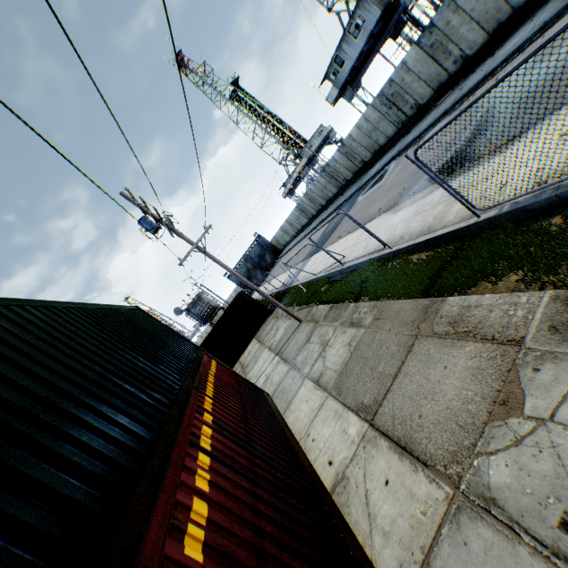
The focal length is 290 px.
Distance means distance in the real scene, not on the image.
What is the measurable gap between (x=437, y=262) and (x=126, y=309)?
8.85 meters

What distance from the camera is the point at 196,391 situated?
228 inches

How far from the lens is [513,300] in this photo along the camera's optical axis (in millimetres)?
4326

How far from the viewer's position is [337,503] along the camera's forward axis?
481cm

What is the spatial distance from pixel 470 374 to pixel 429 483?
1582 mm

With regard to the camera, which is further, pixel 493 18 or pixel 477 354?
pixel 493 18

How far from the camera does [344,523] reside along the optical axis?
4411 mm

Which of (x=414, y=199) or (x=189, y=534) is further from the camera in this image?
(x=414, y=199)

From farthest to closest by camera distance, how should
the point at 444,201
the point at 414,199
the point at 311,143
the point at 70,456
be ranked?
the point at 311,143 > the point at 414,199 > the point at 444,201 > the point at 70,456

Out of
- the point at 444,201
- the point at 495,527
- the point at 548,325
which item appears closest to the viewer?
the point at 495,527

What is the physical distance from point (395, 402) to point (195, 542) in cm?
390

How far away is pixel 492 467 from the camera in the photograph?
10.5 feet

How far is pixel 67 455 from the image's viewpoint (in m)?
2.17

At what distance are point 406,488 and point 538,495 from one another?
1.60m

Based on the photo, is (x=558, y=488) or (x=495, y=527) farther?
(x=495, y=527)

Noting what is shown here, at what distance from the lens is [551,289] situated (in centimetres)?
412

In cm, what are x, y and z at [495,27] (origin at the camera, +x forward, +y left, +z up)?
(1377, -1016, 1236)

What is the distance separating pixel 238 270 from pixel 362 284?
4872 cm

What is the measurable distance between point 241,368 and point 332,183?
22355mm

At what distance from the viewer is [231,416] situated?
19.2 feet

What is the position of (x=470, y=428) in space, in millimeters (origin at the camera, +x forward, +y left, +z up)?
(3698, -2400, -1856)

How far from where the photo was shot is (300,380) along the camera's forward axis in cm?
943

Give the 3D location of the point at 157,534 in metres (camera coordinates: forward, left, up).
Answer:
(2.08, 0.91, -1.81)
